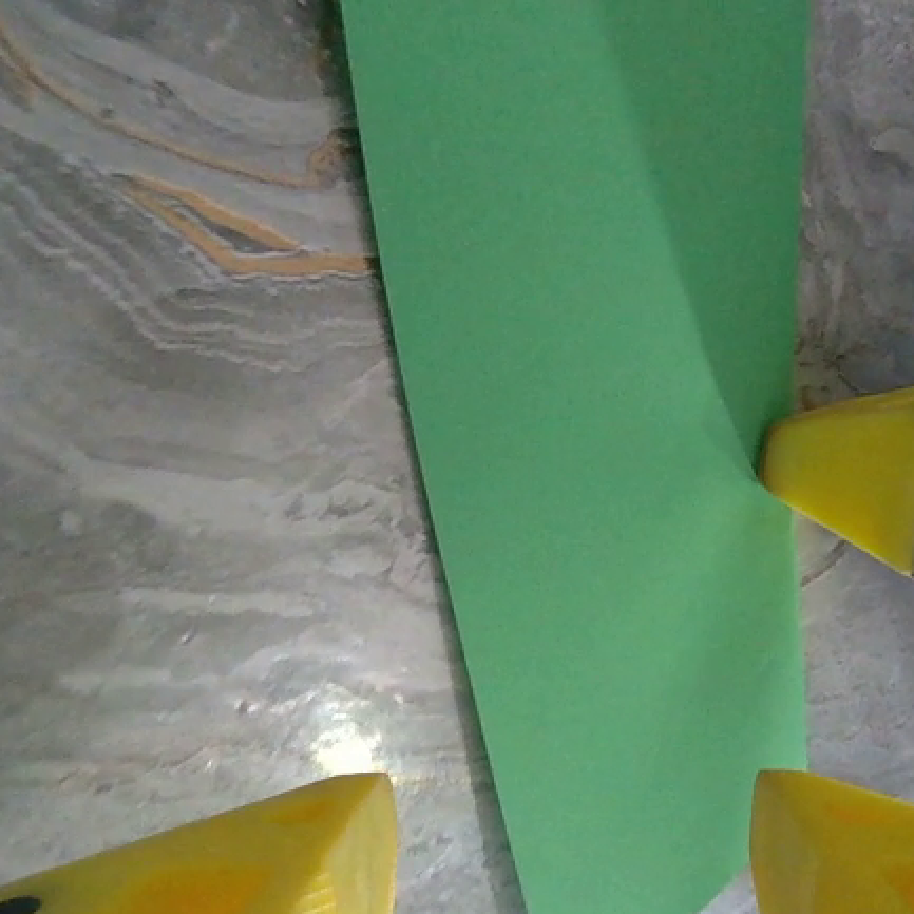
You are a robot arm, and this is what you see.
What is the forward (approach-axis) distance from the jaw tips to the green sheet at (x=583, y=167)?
0.078 m

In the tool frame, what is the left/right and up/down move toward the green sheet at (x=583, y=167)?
right: 0.002 m; up: 0.064 m

